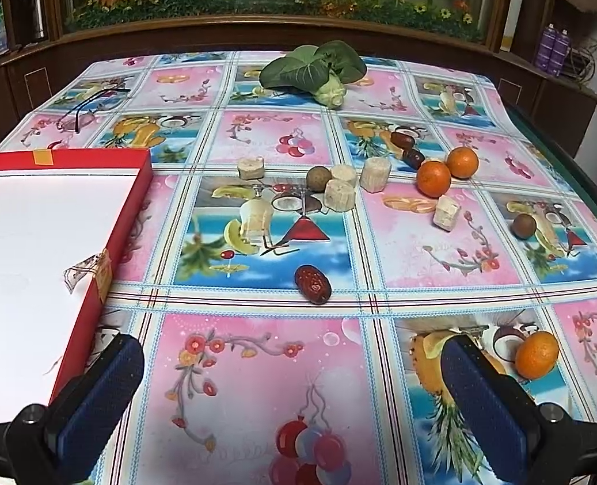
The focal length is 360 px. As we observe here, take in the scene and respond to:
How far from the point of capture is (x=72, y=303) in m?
0.197

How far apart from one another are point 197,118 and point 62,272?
25.9cm

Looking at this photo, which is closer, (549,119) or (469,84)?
(469,84)

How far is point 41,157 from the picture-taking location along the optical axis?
0.277 meters

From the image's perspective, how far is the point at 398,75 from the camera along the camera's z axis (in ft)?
1.703

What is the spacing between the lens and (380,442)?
0.524 feet

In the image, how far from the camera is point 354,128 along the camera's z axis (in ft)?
1.332

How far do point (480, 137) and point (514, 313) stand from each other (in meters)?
0.305

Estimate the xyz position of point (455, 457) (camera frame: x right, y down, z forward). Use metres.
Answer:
(0.084, 0.115, 0.152)

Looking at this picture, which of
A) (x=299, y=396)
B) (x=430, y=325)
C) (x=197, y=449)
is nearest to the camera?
(x=197, y=449)

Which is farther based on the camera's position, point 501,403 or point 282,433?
point 282,433

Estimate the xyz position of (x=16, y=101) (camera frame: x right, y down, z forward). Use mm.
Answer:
(-1137, -562, 1012)

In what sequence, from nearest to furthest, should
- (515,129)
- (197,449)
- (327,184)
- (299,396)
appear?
(197,449)
(299,396)
(327,184)
(515,129)

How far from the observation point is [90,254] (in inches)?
8.96

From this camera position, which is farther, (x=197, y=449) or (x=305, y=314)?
(x=305, y=314)

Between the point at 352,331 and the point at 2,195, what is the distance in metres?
0.345

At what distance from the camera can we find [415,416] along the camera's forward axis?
0.170 m

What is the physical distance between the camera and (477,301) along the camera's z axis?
0.759 ft

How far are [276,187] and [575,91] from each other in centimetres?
153.5

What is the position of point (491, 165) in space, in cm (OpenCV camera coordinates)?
(23.3, -9.2, 37.7)

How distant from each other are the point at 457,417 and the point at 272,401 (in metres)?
0.105

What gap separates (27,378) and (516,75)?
1.616 metres

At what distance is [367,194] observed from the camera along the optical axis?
30.9 centimetres
